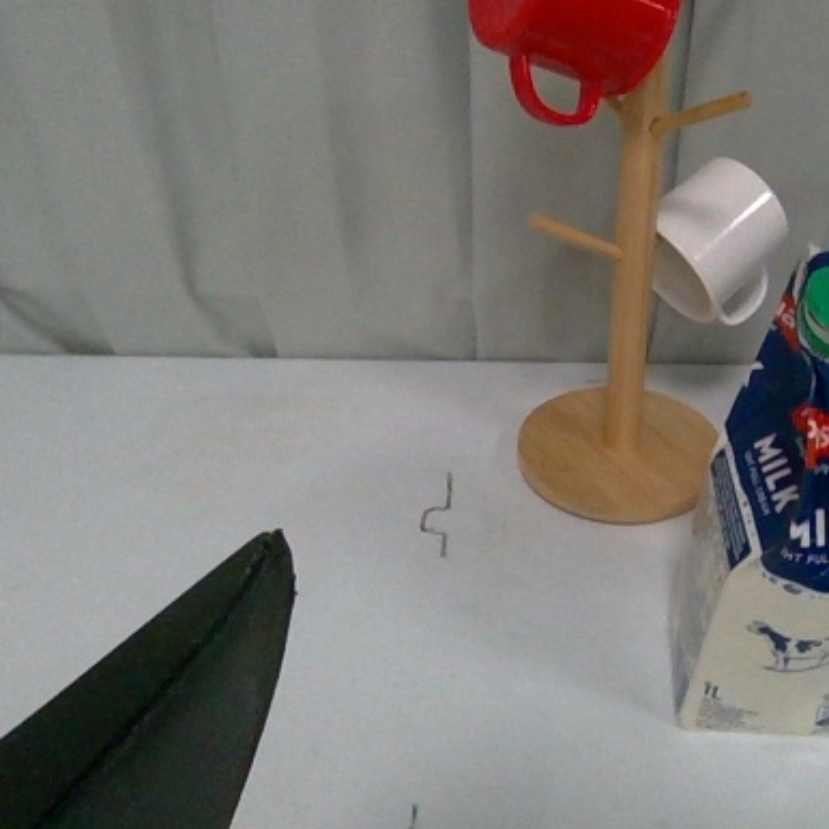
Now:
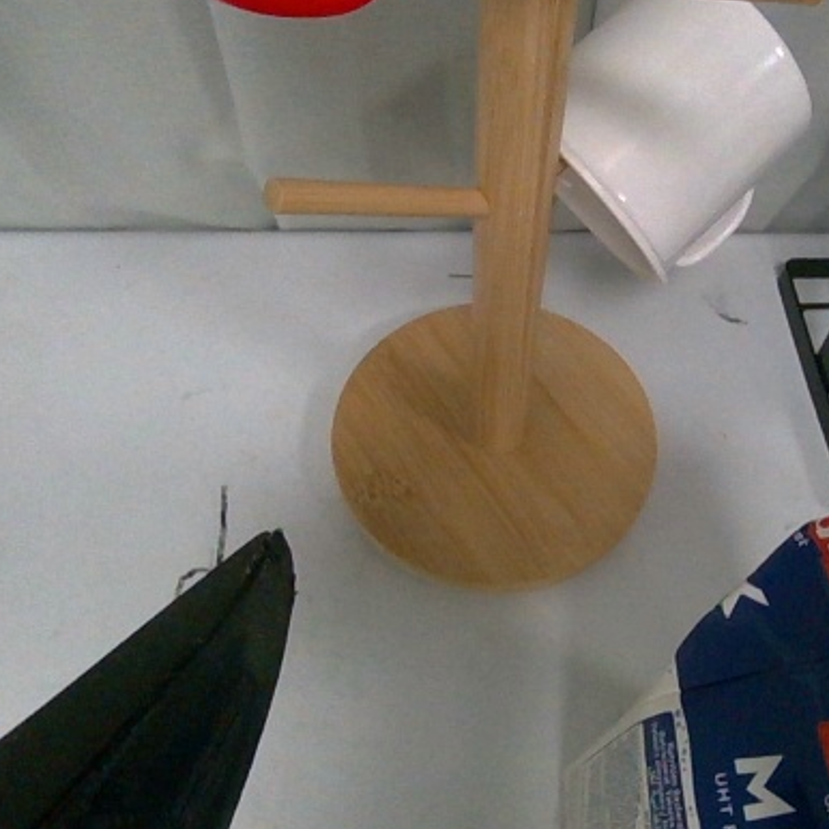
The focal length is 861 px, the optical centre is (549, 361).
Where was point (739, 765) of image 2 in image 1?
[756, 444]
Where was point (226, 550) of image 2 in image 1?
[452, 500]
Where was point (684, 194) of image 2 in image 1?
[721, 253]
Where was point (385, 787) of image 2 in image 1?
[556, 611]
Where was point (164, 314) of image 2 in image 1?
[410, 395]
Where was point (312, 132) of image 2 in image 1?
[514, 275]
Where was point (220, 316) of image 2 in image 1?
[444, 397]
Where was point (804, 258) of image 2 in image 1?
hidden
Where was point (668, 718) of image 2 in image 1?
[723, 450]
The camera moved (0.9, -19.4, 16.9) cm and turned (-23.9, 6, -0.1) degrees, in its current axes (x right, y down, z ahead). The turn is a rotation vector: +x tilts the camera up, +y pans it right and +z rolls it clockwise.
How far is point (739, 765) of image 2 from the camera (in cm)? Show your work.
In image 1: (756, 444)
Lens distortion: small
Without the rotation = (756, 444) rotated by (23.9, -6, 0.1) degrees = (669, 77)
Parallax in y = 77 - 765 = -688 px
Pixels from centre = 77 - 361 = -284 px
Depth = (focal length * move down - pixels from centre * move ahead) / parallax = (861 * (-19.4) - (-284) * 16.9) / (-688) = (-16703.4 - (-4799.6)) / (-688) = -11903.8 / (-688) = 17.3 cm
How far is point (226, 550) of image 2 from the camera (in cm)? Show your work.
In image 1: (452, 500)
Lens distortion: small
Without the rotation = (452, 500) rotated by (23.9, -6, 0.1) degrees = (355, 133)
Parallax in y = 133 - 550 = -417 px
Pixels from centre = 133 - 361 = -228 px
Depth = (focal length * move down - pixels from centre * move ahead) / parallax = (861 * (-19.4) - (-228) * 16.9) / (-417) = (-16703.4 - (-3853.2)) / (-417) = -12850.2 / (-417) = 30.8 cm
